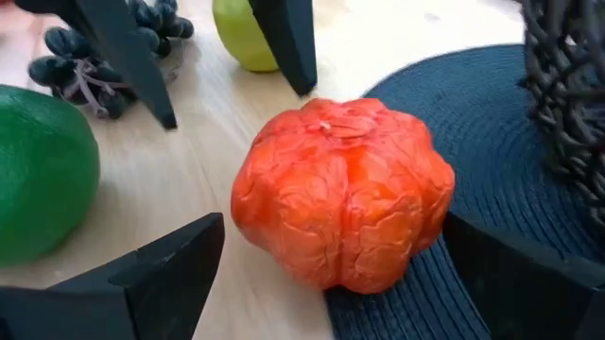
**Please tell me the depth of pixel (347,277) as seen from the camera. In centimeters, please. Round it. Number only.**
10

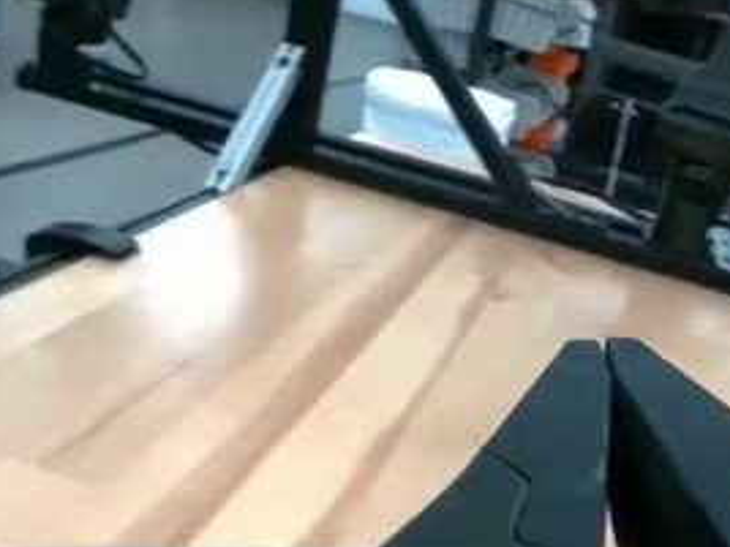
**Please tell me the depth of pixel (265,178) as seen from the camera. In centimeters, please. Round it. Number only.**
77

